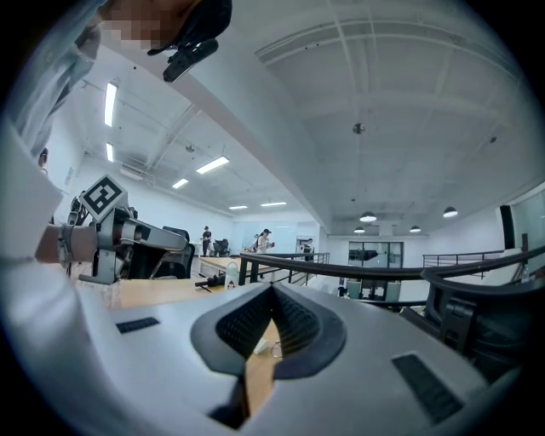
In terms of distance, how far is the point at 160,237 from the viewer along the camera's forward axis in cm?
15.7

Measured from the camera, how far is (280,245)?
5582 mm

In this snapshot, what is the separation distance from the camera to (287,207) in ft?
19.978

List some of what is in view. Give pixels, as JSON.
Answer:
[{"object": "case", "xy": [260, 348]}]

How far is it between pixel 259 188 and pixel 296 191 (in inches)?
130.06

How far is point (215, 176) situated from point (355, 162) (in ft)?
16.074

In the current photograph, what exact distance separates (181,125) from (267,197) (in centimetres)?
446.3

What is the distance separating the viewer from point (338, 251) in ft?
18.183

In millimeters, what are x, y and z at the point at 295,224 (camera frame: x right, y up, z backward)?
(907, -299, -5730)

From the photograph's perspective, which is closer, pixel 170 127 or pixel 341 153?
pixel 170 127

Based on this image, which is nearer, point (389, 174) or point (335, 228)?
point (389, 174)

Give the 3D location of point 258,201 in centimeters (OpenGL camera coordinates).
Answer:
(-83.6, 82.6, -630.7)

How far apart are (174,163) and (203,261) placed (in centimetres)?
423.1

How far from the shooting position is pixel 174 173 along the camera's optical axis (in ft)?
14.291

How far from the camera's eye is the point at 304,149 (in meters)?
2.570

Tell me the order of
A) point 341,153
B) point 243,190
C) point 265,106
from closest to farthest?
point 265,106
point 341,153
point 243,190

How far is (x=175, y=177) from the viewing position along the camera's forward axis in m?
4.474

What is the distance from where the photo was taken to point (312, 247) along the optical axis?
17.094 ft
